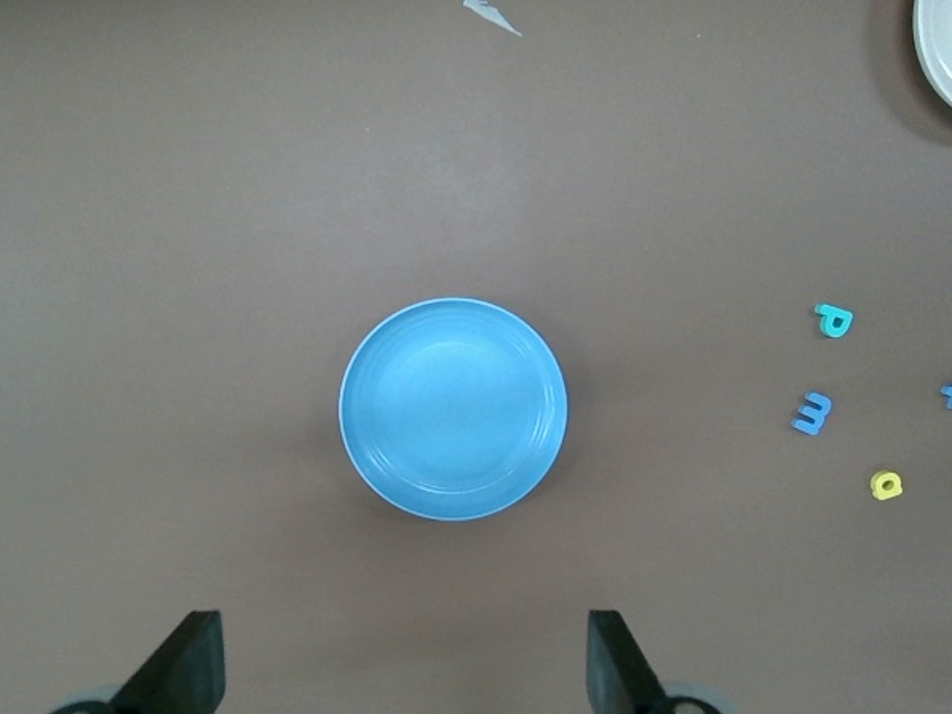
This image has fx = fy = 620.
- Tell me the along-axis distance from the gripper's tips to the blue plate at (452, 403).
- 393 millimeters.
- Left of the end effector or right of it, where's the blue plate?
- Right.
- Up or down in the image to point at the blue plate?
- Up.
